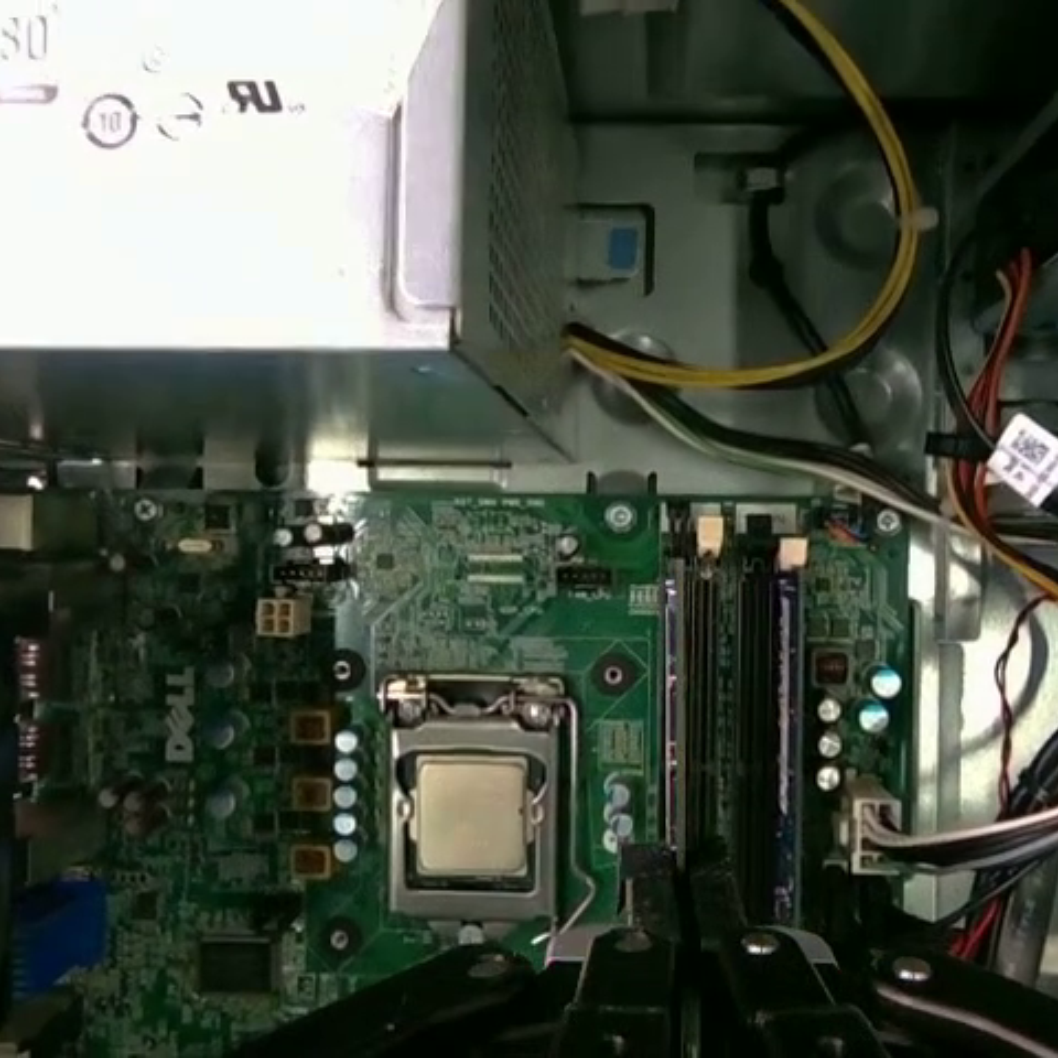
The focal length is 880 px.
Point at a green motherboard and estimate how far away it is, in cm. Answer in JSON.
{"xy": [382, 726], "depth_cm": 23.9}
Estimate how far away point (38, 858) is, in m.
0.234
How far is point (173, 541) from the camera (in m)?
0.243
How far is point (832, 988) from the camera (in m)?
0.100
